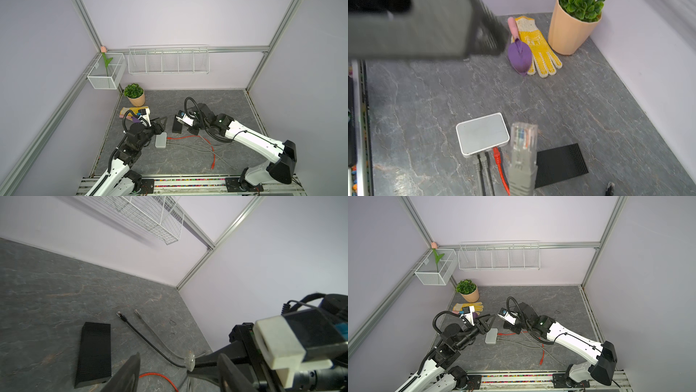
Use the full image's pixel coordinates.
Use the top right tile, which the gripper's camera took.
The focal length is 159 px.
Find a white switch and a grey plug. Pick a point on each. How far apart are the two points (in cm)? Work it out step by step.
White switch: at (482, 133), depth ≈ 34.3 cm
Grey plug: at (523, 143), depth ≈ 7.5 cm
Difference across the image ≈ 8.3 cm
Depth difference = 34.3 - 7.5 = 26.8 cm
Distance = sqrt(difference across the image^2 + depth difference^2) = sqrt(8.3^2 + 26.8^2) = 28.1 cm
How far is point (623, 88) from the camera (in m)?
0.528
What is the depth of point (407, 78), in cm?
38.5
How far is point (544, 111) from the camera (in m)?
0.426
